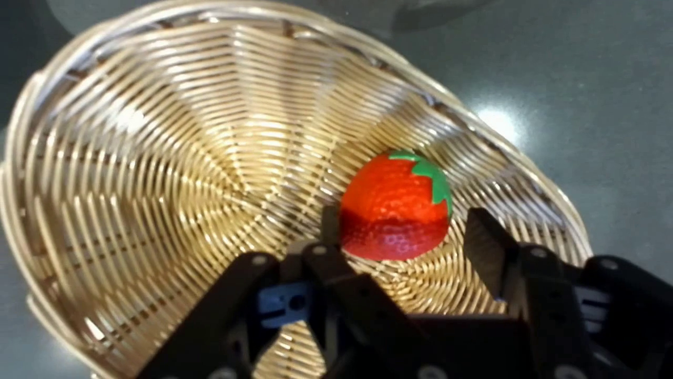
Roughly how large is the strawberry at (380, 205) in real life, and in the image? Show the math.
Physical size ≈ 4.6 cm
Endpoints: (339, 205), (450, 205)
Size in pixels = 450 - 339 = 111 px
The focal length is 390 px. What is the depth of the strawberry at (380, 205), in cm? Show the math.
Distance = focal length · physical size / size in pixels = 390 · 4.6 / 111 = 16.2 cm
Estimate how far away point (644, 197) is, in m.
0.21
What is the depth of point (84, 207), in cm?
14.7
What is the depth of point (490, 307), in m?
0.18
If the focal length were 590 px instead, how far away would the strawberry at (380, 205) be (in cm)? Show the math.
Distance = focal length · physical size / size in pixels = 590 · 4.6 / 111 = 24.5 cm
